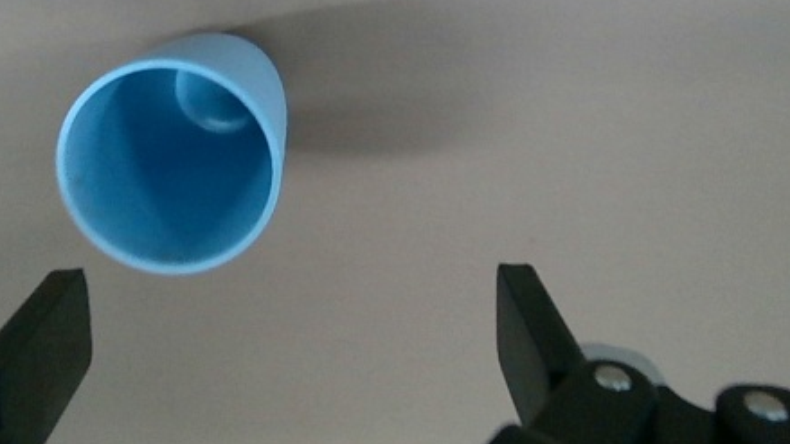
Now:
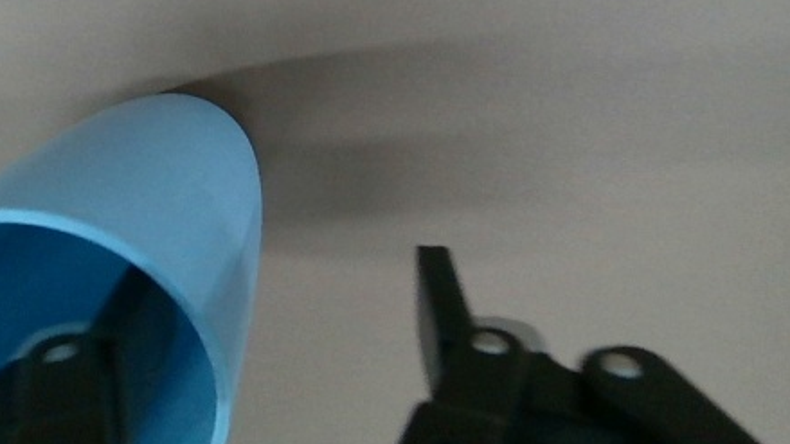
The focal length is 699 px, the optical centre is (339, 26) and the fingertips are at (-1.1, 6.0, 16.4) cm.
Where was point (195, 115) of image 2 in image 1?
[242, 44]
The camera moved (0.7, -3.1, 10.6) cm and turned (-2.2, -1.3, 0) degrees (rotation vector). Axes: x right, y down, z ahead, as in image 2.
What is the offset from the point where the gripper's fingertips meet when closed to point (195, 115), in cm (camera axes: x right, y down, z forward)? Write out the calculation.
Same point in image 1: (242, 44)
Lens distortion: small
With the camera's turn undone = (242, 44) rotated by (2.2, 1.3, 0) degrees = (258, 17)
Parallax in y = 17 - 115 = -98 px
Pixels from centre = 17 - 26 = -9 px
Depth = (focal length * move down - pixels from centre * move ahead) / parallax = (699 * (-3.1) - (-9) * 10.6) / (-98) = (-2166.9 - (-95.4)) / (-98) = -2071.5 / (-98) = 21.1 cm
Right of the camera = (x - centre x) * depth / focal length = (195 - 339) * 21.1 / 699 = -4.3 cm
Down from the camera = (y - centre y) * depth / focal length = (115 - 26) * 21.1 / 699 = 2.7 cm
Offset = (right, down, depth) - fingertips = (-4.3, 2.7, 21.1) - (-1.1, 6.0, 16.4) = (-3.2, -3.3, 4.7) cm
If I closed now, would that point be between the fingertips? no
